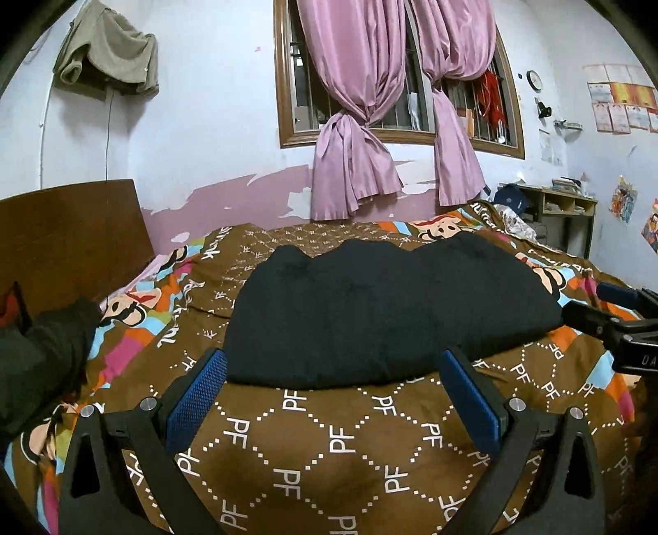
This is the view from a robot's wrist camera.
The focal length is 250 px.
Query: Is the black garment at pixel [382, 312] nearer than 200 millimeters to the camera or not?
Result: no
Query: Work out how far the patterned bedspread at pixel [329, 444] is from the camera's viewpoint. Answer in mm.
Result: 206
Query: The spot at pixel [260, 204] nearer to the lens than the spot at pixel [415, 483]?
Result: no
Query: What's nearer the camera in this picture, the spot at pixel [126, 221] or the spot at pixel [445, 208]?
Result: spot at pixel [126, 221]
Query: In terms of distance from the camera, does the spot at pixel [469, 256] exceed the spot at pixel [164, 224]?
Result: no
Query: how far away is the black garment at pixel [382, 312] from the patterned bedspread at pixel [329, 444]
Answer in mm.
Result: 153
